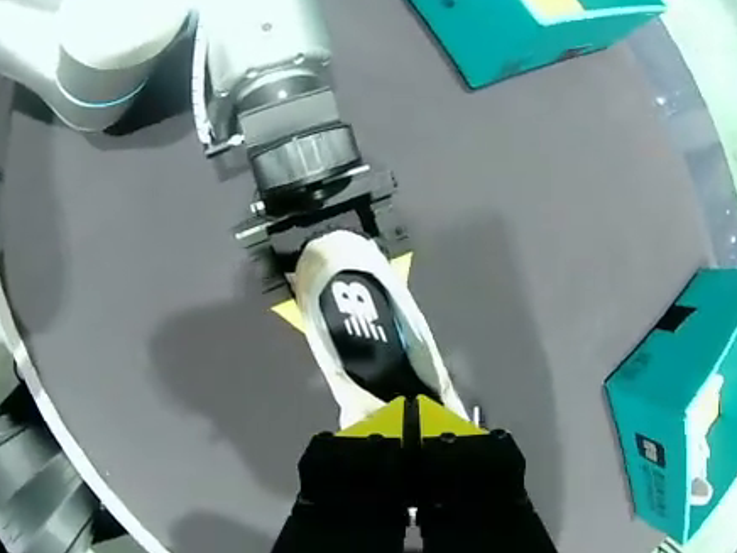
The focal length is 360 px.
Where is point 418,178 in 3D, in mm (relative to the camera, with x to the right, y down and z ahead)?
(48, -97, 341)

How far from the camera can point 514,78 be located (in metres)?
0.35

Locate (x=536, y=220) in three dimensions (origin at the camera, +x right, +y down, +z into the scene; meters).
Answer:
(0.184, -0.062, 0.361)

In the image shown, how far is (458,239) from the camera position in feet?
1.14

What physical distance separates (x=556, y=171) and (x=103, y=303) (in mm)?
522

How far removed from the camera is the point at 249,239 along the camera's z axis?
0.26 meters

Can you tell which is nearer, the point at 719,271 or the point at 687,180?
the point at 719,271

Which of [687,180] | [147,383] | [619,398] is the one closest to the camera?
[147,383]

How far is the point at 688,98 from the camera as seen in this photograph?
406 mm

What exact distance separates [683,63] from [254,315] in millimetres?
864

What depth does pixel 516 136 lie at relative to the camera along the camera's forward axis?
356 mm

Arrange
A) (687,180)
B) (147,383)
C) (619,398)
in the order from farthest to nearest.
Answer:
(687,180)
(619,398)
(147,383)

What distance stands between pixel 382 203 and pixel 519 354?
0.735 ft

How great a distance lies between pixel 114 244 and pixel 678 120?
2.727ft

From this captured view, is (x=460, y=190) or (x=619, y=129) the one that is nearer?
(x=460, y=190)

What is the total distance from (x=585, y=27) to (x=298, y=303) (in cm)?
37.5

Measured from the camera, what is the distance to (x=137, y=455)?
1.001ft

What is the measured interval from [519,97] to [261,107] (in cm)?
30.0

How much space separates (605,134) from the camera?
37.5 centimetres

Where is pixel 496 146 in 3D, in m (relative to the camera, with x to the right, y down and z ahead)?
(0.135, -0.142, 0.352)

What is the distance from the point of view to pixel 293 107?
0.22 m

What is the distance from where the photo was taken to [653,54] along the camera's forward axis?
39.2 centimetres

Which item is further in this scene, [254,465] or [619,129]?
[619,129]
